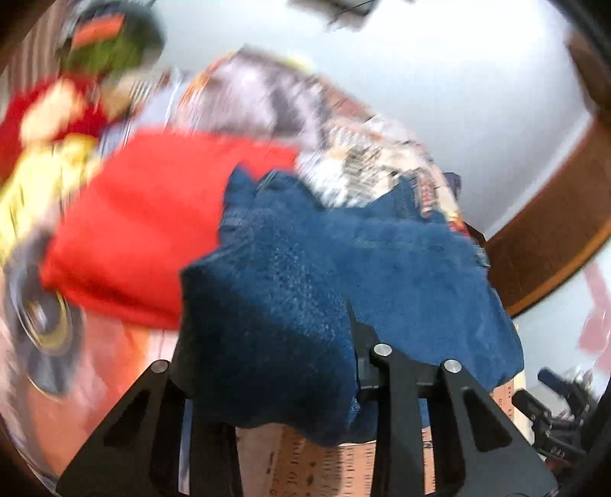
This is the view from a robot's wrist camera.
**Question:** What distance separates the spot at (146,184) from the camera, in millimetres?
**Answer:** About 192 mm

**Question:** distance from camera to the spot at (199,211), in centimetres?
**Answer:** About 20.3 cm

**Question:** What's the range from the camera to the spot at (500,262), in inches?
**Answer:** About 59.7 in

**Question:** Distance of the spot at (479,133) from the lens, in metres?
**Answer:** About 1.101 m

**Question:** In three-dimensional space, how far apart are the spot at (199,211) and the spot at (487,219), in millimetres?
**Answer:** About 2295 mm

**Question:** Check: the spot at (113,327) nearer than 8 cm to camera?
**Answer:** No

